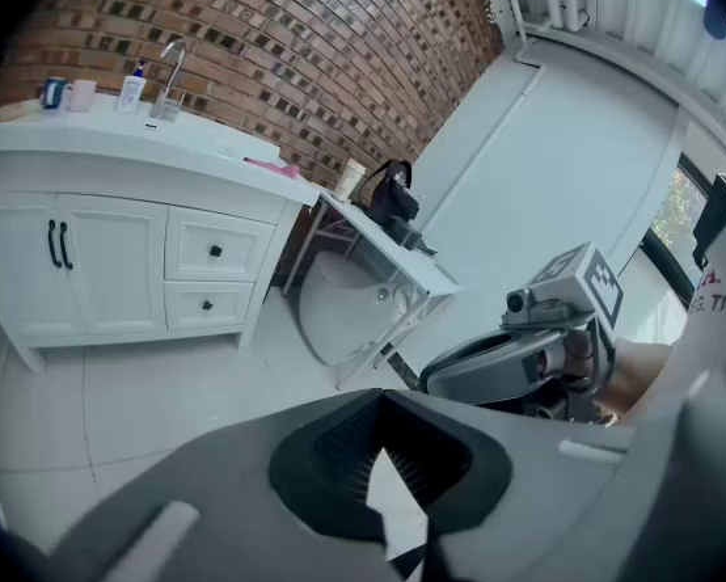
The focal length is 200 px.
Input: The point at <396, 285> — depth?
(A) 19.8 centimetres
(B) 181.7 centimetres
(C) 41.5 centimetres
(D) 86.8 centimetres
Output: (D) 86.8 centimetres
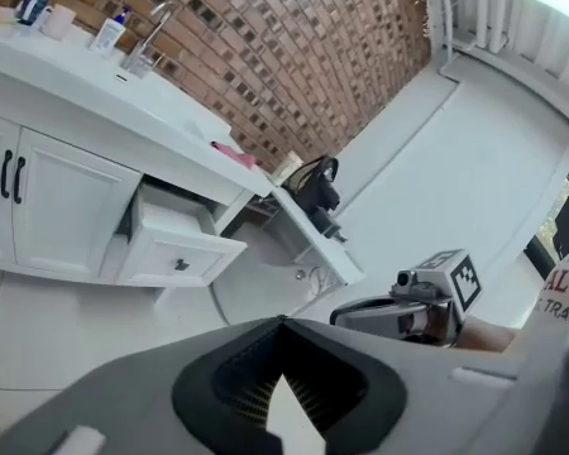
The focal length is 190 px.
Input: The point at <354, 56> — depth?
(A) 24.7 centimetres
(B) 96.4 centimetres
(C) 48.8 centimetres
Output: (B) 96.4 centimetres
